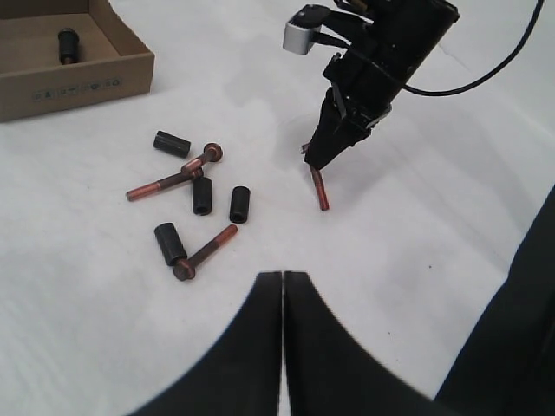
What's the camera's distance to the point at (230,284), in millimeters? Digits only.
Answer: 386
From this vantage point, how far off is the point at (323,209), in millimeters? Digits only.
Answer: 471
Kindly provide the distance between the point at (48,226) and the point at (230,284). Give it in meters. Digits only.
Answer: 0.160
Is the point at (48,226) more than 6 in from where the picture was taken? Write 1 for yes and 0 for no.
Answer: 1
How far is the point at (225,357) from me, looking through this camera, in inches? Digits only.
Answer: 3.0
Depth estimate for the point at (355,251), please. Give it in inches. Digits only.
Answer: 17.9
